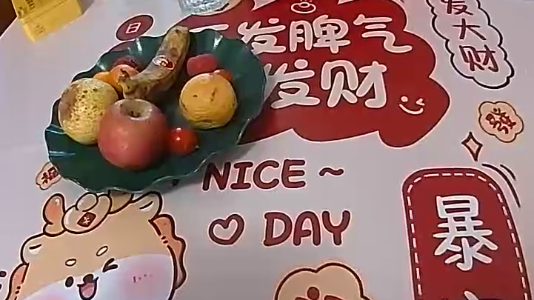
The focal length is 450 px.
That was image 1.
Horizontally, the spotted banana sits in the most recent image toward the left.
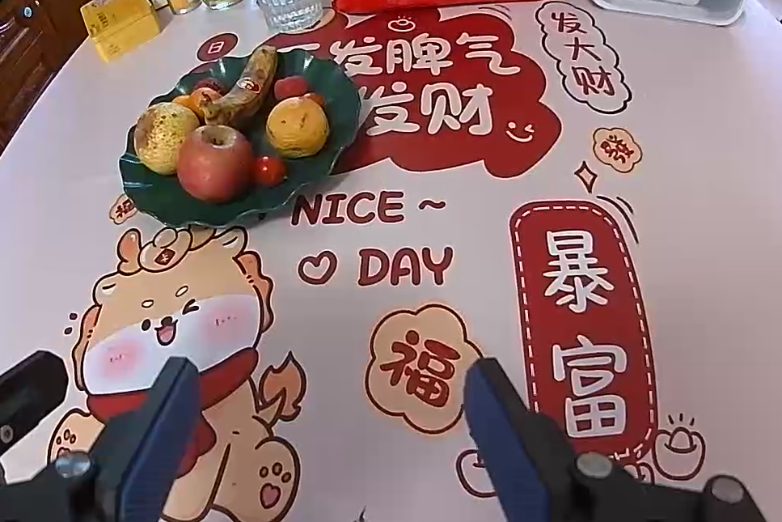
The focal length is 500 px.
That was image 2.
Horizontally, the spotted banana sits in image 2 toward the left.
